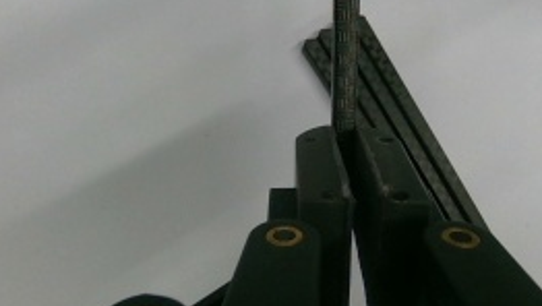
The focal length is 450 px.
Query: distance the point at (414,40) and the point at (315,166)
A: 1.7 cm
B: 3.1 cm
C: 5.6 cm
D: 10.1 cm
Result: D
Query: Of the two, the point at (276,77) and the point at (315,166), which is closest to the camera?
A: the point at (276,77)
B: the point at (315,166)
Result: B
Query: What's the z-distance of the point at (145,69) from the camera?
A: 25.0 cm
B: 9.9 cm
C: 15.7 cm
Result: C
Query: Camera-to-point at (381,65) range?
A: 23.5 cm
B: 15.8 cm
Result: B
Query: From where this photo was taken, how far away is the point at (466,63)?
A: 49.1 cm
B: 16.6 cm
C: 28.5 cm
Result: B
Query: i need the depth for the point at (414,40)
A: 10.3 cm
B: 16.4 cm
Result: B
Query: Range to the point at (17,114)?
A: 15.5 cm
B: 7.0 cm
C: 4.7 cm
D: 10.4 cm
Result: A
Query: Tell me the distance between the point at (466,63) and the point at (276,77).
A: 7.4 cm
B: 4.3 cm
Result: A
